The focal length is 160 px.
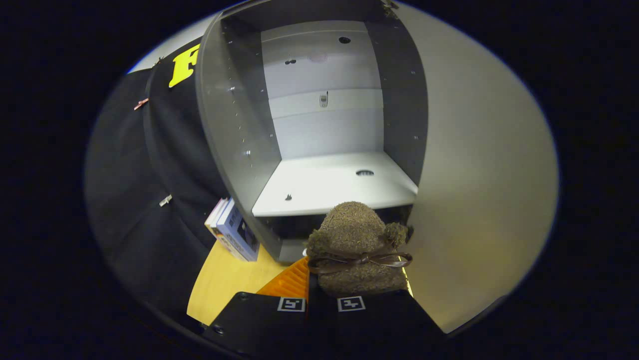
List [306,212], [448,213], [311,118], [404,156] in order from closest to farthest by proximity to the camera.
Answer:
1. [448,213]
2. [306,212]
3. [404,156]
4. [311,118]

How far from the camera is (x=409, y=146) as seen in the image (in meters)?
0.309

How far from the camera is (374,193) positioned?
0.304 metres

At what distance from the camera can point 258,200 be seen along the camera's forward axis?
1.068ft

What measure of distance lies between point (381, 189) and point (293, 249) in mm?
307

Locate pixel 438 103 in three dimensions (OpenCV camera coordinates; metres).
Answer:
(0.170, -0.140, 0.166)

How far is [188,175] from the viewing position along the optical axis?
0.647m

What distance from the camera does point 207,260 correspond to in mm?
530

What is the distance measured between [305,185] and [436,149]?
276mm

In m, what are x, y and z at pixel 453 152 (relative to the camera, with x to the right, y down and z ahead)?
(0.178, -0.053, 0.169)

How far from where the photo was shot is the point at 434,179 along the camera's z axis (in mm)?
229

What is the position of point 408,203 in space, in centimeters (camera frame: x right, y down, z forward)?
(16.4, 3.8, 28.7)

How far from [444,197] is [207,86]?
0.412 metres

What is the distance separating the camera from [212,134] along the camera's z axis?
0.622ft

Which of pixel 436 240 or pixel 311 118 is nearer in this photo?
pixel 436 240

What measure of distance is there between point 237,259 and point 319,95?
735mm

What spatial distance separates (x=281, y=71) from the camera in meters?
0.349

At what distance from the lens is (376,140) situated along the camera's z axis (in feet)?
1.554

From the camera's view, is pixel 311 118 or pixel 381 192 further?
pixel 311 118

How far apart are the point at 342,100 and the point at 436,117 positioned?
11.67 inches

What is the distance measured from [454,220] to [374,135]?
371 mm

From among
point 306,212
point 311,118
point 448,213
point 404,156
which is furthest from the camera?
point 311,118

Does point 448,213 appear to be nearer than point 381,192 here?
Yes
